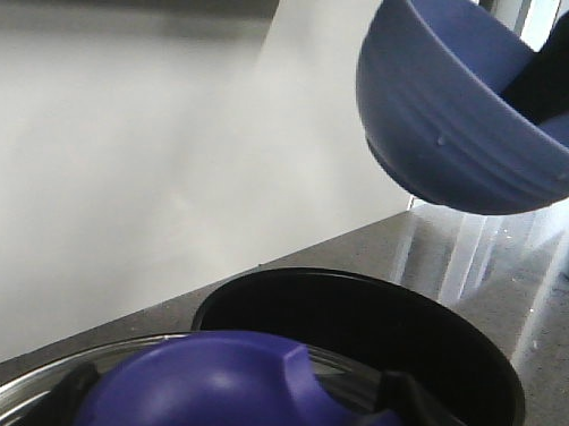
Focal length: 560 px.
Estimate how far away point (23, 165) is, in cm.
40.0
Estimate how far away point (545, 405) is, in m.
0.495
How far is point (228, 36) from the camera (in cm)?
49.2
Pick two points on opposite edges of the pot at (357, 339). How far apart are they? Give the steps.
Physical span ≈ 17.2 cm
Opposite edges: (229, 281), (524, 396)
Span in pixels = √((524 − 229)² + (396 − 281)²) = 317 px
